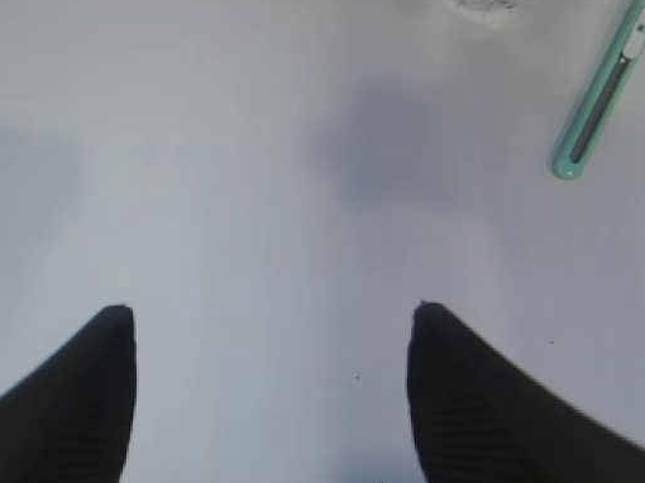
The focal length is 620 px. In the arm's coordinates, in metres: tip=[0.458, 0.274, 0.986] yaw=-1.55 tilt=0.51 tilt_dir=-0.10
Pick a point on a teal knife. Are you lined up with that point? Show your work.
Teal knife: pixel (606, 87)
Going straight down, the gripper lands at: (238, 300)
Gap right in the picture ≈ 0.205 m
Gap up in the picture ≈ 0.120 m
Picture right, in the arm's axes = (cos(yaw), sin(yaw)) = (cos(-1.55), sin(-1.55)) = (0.021, -1.000)
Picture up, in the arm's axes = (-sin(yaw), cos(yaw)) = (1.000, 0.021)
Move = gap right × picture right + gap up × picture up = 0.205 × (0.021, -1.000) + 0.120 × (1.000, 0.021) = (0.124, -0.202) m
Target = tip + move = (0.458, 0.274) + (0.124, -0.202) = (0.582, 0.072) m
Distance to move = √(0.124² + (-0.202)²) = 0.237 m
Lined up (within 0.02 m)? 0.237 ≥ 0.02, so no
